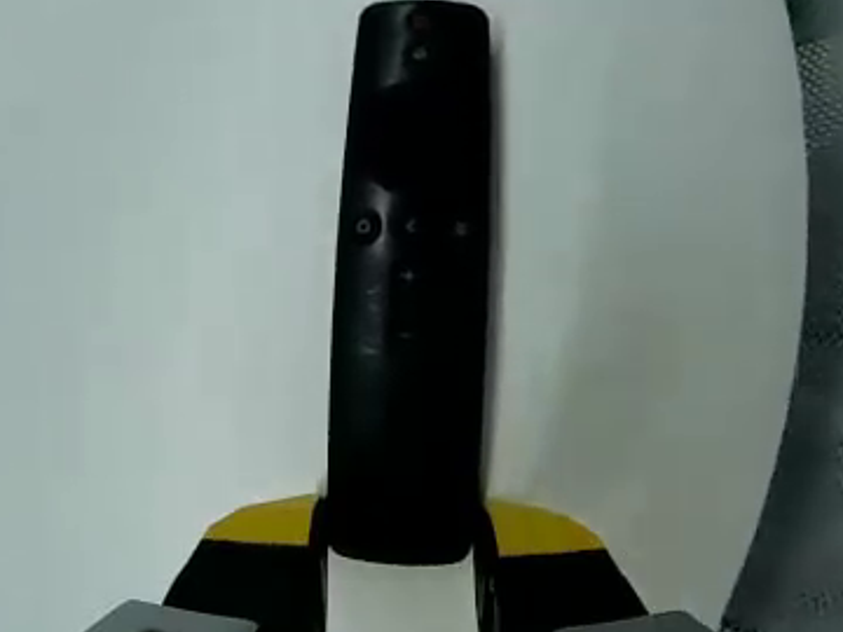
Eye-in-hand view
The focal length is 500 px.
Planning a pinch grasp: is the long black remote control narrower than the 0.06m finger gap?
yes

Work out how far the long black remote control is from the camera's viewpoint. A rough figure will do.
approximately 0.11m

